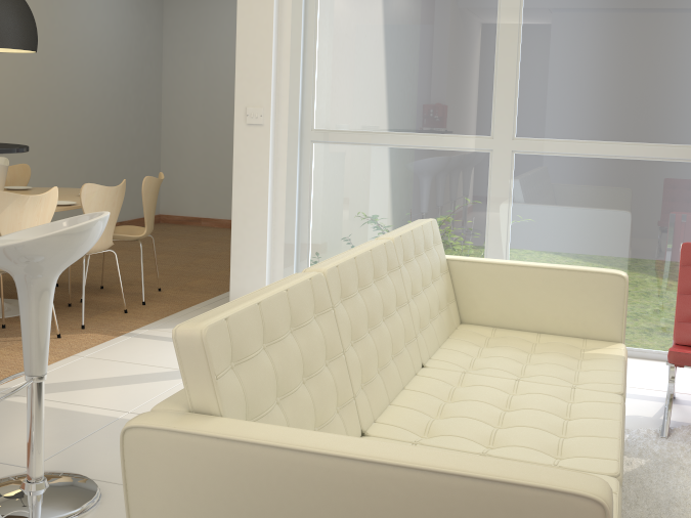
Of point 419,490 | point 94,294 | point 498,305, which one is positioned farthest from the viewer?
point 94,294

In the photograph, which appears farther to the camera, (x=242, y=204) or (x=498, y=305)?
(x=242, y=204)

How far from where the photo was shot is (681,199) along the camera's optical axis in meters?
5.23

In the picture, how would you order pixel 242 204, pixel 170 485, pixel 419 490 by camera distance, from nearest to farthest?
pixel 419 490
pixel 170 485
pixel 242 204

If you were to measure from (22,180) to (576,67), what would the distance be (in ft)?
14.0

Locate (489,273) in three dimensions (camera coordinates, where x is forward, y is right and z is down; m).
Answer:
(4.09, 0.65, 0.07)

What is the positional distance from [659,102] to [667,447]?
7.09 ft

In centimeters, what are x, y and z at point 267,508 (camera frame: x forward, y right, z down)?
(180, -15, 48)

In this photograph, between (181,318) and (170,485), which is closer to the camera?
(170,485)

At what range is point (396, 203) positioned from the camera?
575 centimetres

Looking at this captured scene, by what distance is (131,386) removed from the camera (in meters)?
4.53

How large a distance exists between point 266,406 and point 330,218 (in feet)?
12.6

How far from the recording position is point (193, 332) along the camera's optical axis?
1.93 meters

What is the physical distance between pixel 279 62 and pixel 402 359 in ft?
10.2

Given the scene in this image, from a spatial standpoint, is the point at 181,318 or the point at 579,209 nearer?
the point at 579,209

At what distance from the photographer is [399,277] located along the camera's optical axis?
337 cm

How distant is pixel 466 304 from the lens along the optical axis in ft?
13.6

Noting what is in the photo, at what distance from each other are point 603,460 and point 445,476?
42.2 inches

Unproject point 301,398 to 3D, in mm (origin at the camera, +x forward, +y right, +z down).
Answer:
(2321, -111, 352)

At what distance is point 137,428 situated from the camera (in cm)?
187

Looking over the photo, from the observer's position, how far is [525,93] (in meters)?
5.41

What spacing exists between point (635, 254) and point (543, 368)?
2135 mm

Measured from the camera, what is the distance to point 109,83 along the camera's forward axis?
9.53m
